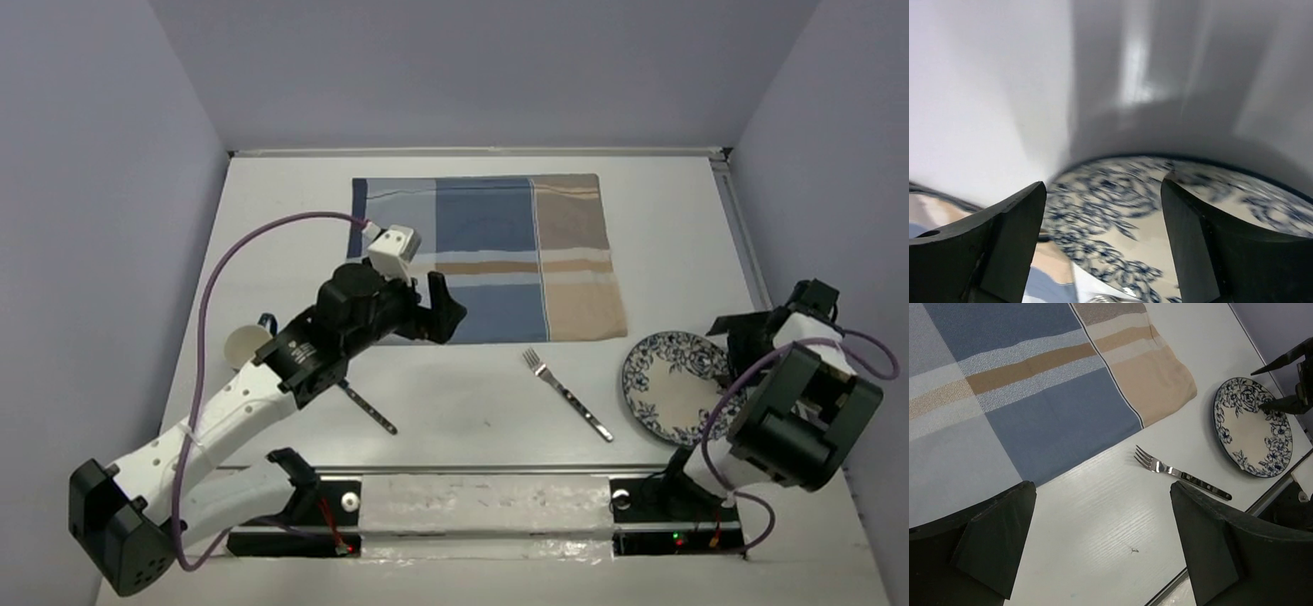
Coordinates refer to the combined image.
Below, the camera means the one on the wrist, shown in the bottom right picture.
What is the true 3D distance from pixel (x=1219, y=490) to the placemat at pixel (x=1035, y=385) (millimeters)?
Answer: Estimated: 353 millimeters.
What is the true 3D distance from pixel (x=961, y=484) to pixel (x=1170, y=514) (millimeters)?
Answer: Estimated: 301 millimeters.
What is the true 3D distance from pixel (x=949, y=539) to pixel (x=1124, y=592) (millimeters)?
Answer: Estimated: 323 millimeters.
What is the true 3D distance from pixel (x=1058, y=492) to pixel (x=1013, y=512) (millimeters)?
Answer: Estimated: 227 millimeters.
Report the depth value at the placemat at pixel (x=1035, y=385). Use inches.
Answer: About 14.2 inches.
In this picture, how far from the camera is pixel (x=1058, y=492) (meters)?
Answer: 0.341 meters, roughly.
